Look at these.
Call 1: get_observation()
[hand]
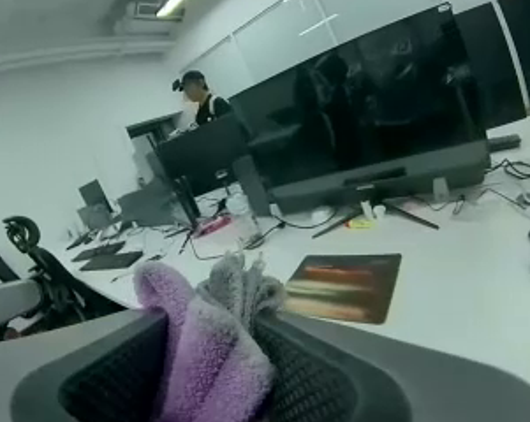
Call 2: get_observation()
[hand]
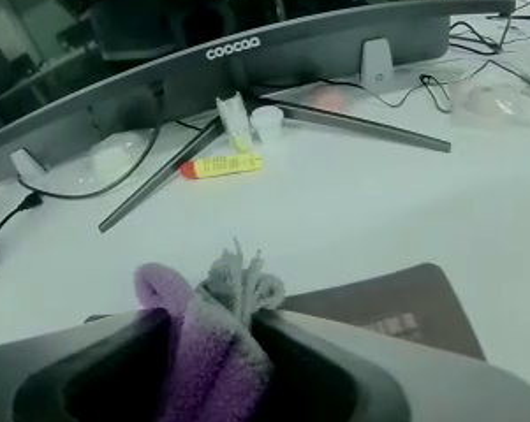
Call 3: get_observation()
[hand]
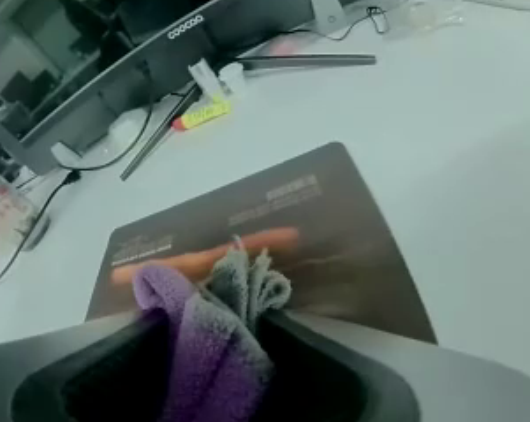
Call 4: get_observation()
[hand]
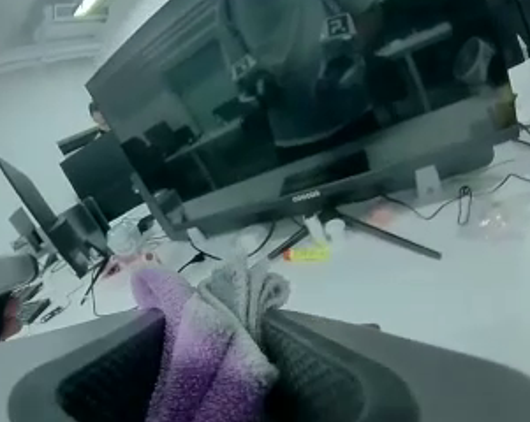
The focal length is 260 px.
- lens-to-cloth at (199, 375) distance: 0.09 m
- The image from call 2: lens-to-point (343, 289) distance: 0.16 m
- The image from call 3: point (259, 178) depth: 0.21 m
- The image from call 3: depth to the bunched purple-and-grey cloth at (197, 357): 0.09 m
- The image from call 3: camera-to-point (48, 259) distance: 0.28 m
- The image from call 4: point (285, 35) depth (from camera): 0.29 m
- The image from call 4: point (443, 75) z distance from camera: 0.27 m
